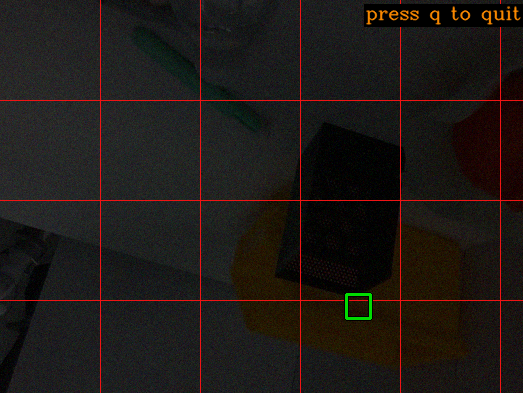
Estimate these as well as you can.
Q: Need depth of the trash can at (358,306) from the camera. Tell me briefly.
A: Looking through the camera, the trash can at (358,306) is about 55.9cm away.
